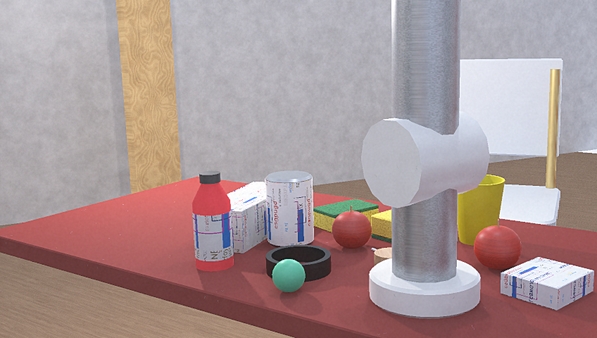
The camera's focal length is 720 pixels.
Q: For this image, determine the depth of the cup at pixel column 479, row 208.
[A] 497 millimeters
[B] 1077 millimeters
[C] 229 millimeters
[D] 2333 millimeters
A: B
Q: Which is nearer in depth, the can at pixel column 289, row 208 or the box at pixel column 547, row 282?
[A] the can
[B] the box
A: B
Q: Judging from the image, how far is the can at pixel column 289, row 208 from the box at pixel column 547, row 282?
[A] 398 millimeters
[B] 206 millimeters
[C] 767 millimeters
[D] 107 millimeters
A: A
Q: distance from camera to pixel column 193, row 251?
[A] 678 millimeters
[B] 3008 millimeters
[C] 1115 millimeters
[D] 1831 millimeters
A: C
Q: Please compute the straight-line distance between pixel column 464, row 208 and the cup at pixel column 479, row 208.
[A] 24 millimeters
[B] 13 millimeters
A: A
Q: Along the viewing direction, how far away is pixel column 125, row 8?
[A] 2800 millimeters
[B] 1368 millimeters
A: A
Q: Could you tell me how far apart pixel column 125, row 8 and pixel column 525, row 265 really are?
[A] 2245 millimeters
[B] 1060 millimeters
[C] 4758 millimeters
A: A
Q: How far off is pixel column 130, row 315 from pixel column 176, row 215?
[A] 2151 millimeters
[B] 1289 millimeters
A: B
